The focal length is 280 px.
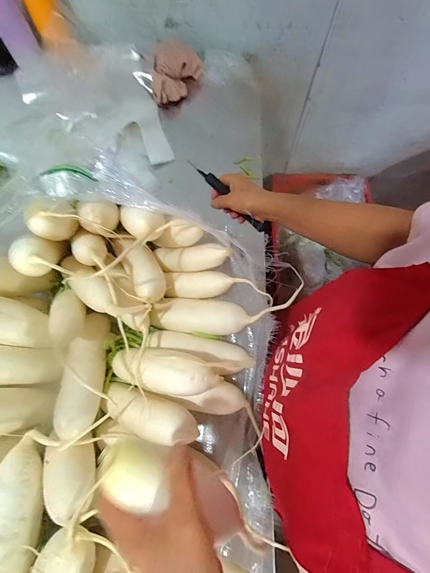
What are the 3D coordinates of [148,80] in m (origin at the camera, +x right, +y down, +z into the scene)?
(-0.166, -0.515, 0.689)

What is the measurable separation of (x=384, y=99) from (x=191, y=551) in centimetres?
129.7

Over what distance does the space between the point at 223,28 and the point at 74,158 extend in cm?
59.9

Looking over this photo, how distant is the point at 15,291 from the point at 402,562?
53.7 centimetres

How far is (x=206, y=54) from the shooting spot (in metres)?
0.720

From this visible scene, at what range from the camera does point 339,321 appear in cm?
23.8

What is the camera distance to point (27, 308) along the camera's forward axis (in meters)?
0.430

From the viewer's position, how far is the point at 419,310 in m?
0.186

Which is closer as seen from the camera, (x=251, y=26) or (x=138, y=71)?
(x=138, y=71)

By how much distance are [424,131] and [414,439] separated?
1.362 meters

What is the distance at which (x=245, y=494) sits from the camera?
426 mm

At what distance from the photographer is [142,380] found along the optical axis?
0.392 m

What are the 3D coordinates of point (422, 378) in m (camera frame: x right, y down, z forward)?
(0.121, 0.054, 0.162)

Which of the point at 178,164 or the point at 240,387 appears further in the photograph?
the point at 178,164

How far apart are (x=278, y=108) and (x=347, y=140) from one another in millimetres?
349

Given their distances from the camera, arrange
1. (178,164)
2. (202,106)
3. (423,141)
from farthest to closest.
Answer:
(423,141), (202,106), (178,164)

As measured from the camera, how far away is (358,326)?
8.50 inches

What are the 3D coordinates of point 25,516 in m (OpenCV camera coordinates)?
(-0.225, 0.273, 0.328)

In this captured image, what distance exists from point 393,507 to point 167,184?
2.076 feet

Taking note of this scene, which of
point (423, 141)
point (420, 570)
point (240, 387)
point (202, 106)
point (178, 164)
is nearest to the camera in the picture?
point (420, 570)

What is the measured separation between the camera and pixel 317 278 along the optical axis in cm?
107.1

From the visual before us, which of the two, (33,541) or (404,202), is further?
(404,202)

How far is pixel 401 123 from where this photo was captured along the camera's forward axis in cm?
105.9
